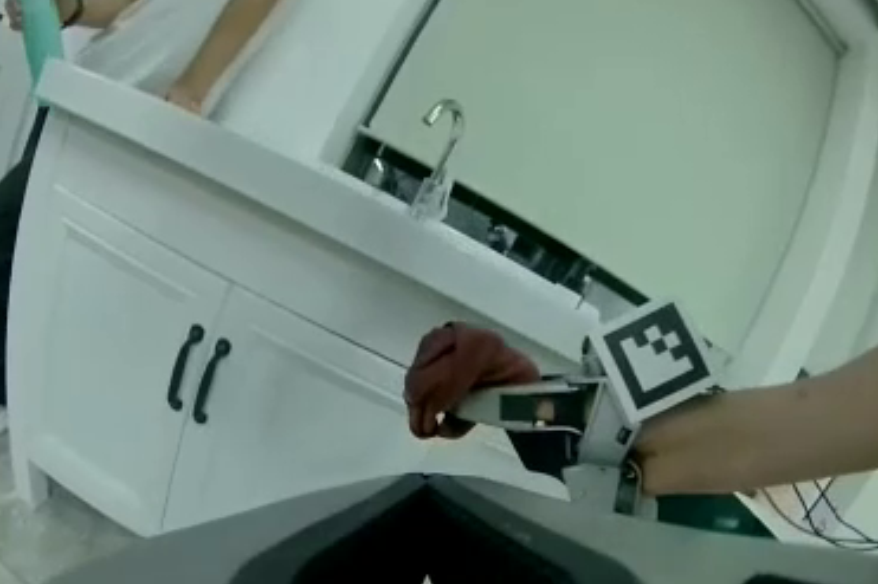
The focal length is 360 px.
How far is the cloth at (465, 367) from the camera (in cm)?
28.1
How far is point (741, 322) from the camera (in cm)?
105.1
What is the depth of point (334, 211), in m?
0.312
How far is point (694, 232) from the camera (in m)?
0.978
